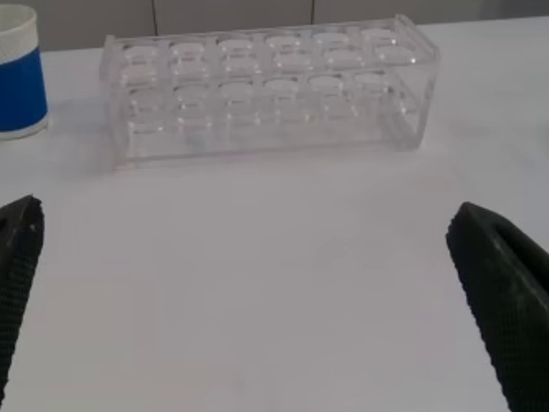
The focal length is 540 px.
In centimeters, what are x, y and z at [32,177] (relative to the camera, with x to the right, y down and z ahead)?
(-18.7, -2.2, 39.2)

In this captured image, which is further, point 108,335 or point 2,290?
point 108,335

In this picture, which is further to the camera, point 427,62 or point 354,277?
point 427,62

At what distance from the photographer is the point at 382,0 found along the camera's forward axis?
128.9 cm

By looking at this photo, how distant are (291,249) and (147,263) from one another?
0.294ft

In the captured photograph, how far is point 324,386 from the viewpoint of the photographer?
25.8cm

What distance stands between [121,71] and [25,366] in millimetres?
219

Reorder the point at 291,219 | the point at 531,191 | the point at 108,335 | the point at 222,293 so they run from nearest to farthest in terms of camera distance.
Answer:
the point at 108,335 < the point at 222,293 < the point at 291,219 < the point at 531,191

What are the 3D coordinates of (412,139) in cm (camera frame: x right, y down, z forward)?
(10.3, -5.0, 43.1)

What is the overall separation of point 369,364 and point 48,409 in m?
0.158

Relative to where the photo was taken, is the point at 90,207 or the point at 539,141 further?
the point at 539,141

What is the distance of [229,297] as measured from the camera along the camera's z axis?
302 millimetres

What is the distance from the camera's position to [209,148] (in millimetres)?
416

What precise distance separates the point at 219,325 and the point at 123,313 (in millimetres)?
55

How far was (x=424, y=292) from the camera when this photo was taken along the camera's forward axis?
1.023ft

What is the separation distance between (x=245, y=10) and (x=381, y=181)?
1098 mm

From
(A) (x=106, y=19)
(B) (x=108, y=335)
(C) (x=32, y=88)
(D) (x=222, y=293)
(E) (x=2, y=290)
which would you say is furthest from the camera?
(A) (x=106, y=19)

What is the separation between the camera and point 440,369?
27.0 centimetres

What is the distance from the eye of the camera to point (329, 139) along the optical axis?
431 millimetres

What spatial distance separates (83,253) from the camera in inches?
12.81

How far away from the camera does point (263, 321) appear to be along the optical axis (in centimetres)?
28.9

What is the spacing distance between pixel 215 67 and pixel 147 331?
205 millimetres

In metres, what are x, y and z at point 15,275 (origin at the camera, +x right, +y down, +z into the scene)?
(-0.049, 0.013, 0.095)
